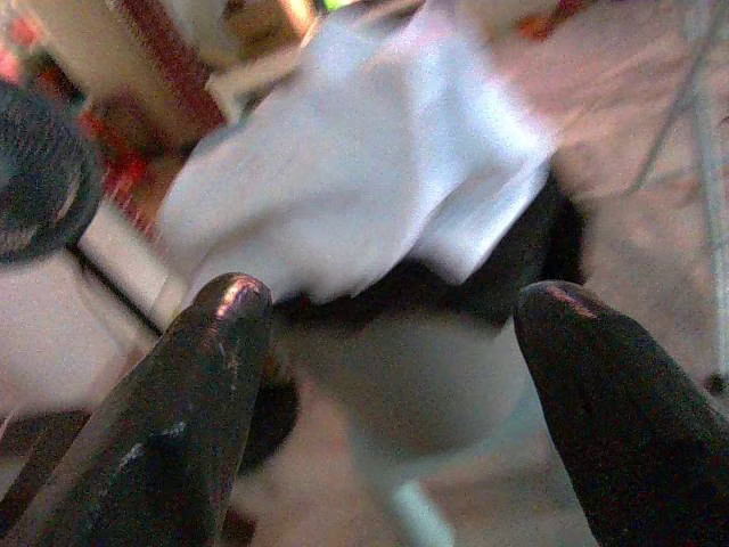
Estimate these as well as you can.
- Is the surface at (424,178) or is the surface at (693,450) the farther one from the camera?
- The surface at (424,178)
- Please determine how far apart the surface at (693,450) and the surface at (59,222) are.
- Approx. 763 mm
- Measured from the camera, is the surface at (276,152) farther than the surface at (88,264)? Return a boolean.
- False
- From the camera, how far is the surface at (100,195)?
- Approx. 686 mm
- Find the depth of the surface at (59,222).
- Approx. 646 mm
